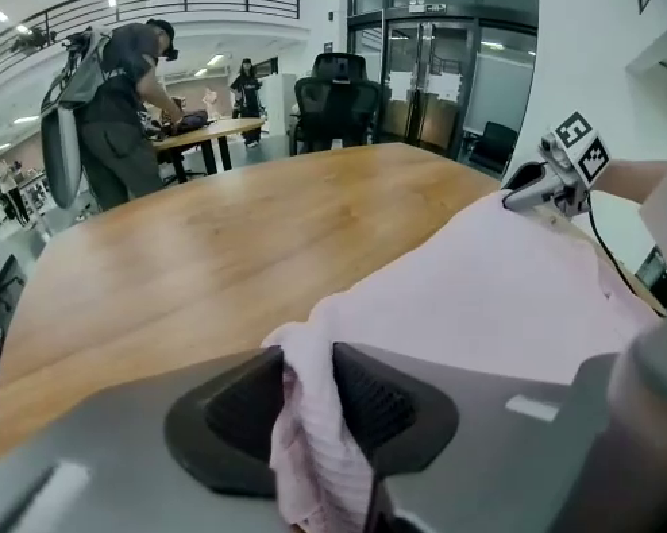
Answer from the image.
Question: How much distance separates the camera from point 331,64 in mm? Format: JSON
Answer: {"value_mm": 819}

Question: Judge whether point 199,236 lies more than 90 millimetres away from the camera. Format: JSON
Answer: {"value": true}

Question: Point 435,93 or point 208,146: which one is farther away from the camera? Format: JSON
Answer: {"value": "point 435,93"}

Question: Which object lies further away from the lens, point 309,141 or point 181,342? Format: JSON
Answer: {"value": "point 309,141"}

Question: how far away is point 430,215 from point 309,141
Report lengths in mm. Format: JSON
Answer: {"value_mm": 1252}

